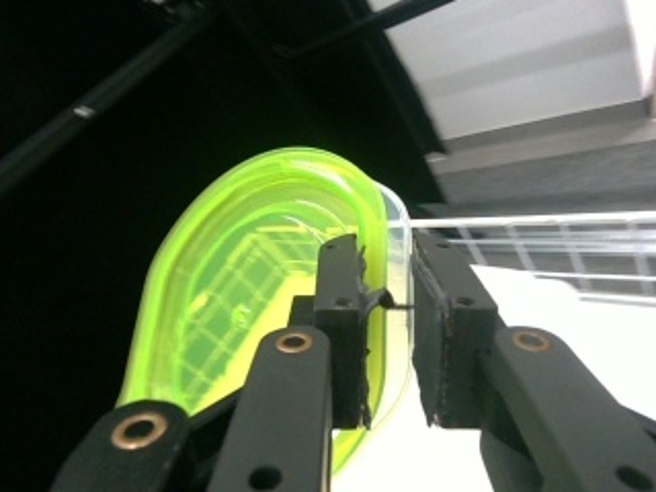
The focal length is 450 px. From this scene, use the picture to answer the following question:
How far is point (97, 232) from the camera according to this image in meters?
1.037

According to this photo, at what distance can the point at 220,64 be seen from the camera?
3.952ft

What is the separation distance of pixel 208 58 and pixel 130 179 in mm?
383

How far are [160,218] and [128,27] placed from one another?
0.459 metres

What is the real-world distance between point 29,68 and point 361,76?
864mm

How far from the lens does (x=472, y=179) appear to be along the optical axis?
174.9cm

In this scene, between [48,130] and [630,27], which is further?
[630,27]

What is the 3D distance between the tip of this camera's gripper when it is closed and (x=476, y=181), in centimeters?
173.7

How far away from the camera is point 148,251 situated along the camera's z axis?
44.01 inches

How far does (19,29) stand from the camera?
3.073 feet

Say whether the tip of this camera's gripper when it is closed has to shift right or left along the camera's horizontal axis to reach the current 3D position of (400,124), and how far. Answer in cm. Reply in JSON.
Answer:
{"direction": "right", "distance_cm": 22.8}

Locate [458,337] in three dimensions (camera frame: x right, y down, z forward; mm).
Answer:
(22, 15, 73)

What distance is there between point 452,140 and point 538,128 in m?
0.365

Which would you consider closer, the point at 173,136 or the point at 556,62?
the point at 173,136

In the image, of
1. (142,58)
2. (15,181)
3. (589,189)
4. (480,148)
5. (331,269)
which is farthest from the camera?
(480,148)

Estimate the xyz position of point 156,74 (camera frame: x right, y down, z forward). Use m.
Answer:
(-0.416, -0.417, 1.097)

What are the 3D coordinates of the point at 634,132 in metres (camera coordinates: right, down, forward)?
(1.018, -0.378, 1.430)

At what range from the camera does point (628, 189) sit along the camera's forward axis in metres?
1.309

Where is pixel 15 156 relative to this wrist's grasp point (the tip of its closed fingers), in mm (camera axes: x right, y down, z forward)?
(-646, -187, 810)

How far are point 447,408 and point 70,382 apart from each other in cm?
115.1

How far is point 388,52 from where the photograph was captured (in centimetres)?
170.4

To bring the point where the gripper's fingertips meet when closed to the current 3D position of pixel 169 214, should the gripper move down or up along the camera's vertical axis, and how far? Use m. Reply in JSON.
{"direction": "up", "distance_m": 0.087}

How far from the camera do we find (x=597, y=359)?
0.191m

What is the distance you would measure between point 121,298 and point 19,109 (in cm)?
45.6

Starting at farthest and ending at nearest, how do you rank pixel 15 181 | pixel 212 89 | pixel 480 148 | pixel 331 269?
pixel 480 148
pixel 212 89
pixel 15 181
pixel 331 269

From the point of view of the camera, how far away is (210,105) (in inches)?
47.02
